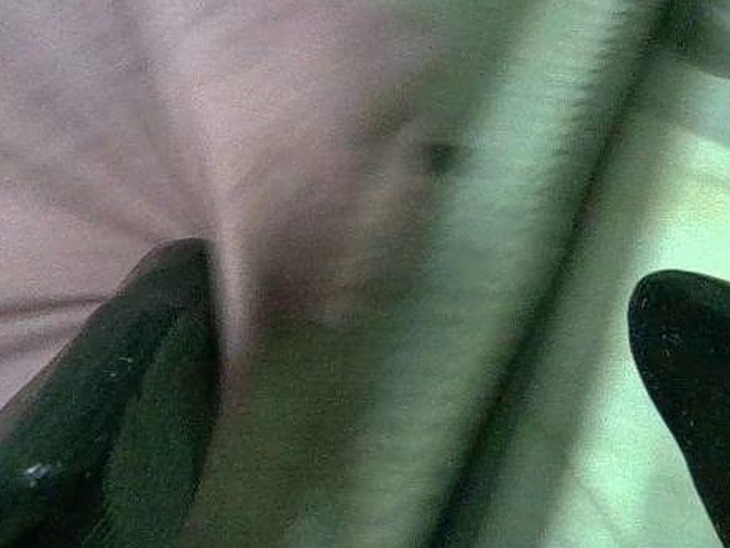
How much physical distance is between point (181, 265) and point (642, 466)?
51.0cm

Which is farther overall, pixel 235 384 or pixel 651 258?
pixel 651 258

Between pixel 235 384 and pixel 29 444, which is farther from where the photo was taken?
pixel 235 384

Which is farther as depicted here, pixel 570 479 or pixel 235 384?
pixel 570 479

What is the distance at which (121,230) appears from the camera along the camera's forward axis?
3.94 inches

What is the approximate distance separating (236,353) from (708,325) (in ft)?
0.217

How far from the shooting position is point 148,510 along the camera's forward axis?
0.072 metres

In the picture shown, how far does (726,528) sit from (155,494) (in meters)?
0.068

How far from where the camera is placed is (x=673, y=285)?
0.297 feet

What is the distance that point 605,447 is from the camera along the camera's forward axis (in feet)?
1.706

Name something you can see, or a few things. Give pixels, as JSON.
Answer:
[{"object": "mattress piping", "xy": [551, 187]}]

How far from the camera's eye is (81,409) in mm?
63

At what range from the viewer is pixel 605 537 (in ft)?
1.609

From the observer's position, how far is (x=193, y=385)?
0.083 meters

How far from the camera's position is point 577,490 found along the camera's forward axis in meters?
0.511

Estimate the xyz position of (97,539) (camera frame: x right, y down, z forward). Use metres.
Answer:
(-0.025, 0.025, 0.062)

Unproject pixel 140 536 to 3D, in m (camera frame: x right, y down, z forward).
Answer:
(-0.024, 0.028, 0.071)
